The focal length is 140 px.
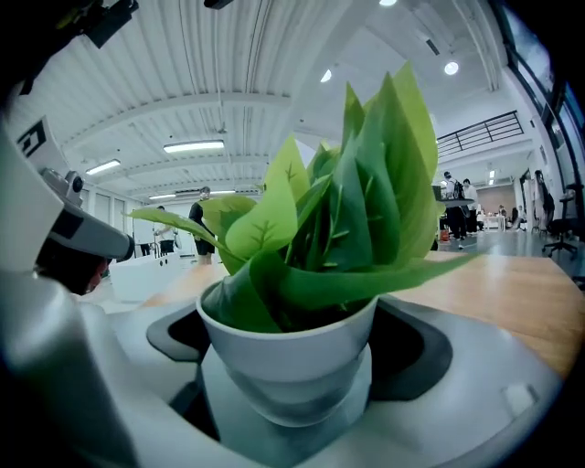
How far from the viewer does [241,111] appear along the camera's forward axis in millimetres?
1766

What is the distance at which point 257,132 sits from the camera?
2361mm

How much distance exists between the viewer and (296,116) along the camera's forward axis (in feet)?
5.82

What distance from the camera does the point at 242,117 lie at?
74.65 inches

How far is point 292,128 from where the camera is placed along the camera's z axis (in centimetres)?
206.1

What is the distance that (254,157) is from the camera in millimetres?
3240

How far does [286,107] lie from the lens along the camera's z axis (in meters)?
1.63

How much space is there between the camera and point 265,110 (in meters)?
1.82

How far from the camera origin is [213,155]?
2.93 meters
